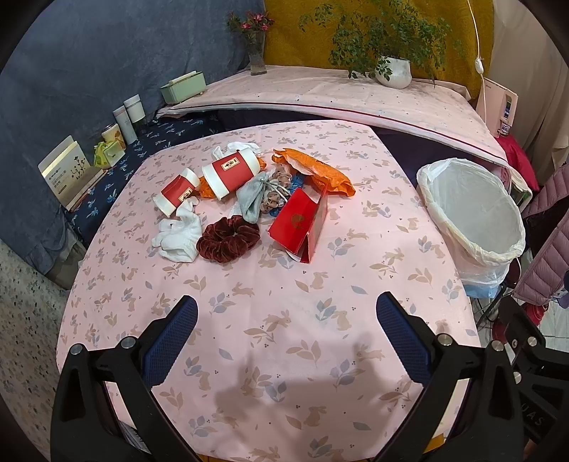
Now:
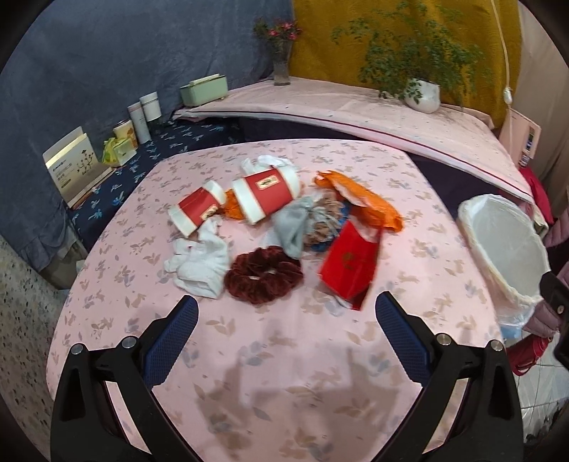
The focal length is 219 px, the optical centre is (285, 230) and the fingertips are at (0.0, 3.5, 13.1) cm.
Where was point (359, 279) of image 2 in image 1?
[305, 236]
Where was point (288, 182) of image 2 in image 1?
[247, 161]
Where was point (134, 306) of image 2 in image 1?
[129, 279]
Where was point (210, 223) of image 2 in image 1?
[187, 203]
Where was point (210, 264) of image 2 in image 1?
[186, 234]
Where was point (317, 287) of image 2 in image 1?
[271, 246]
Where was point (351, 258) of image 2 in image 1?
[301, 220]
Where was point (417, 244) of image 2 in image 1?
[369, 205]
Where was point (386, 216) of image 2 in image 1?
[331, 181]
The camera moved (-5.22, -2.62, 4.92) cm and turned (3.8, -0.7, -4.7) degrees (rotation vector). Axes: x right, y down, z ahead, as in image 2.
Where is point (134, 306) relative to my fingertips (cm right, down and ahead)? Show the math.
Match in image 1: (129, 279)
Lens distortion: too large to triangulate
Depth ≈ 23.0 cm
Right of the camera ≈ -20.2 cm
Down from the camera ≈ 10.2 cm
Offset = (right, down, depth) - fingertips = (-20.2, 10.2, 23.0) - (0.0, 3.5, 13.1) = (-20.2, 6.7, 9.9) cm
If I closed now, would that point be between the fingertips? no
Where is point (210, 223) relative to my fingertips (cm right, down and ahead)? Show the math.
Match in image 1: (187, 203)
Lens distortion: too large to triangulate
Depth ≈ 29.6 cm
Right of the camera ≈ -10.5 cm
Down from the camera ≈ -1.0 cm
Offset = (right, down, depth) - fingertips = (-10.5, -1.0, 29.6) - (0.0, 3.5, 13.1) = (-10.5, -4.5, 16.5) cm
If I closed now, would that point be between the fingertips? no
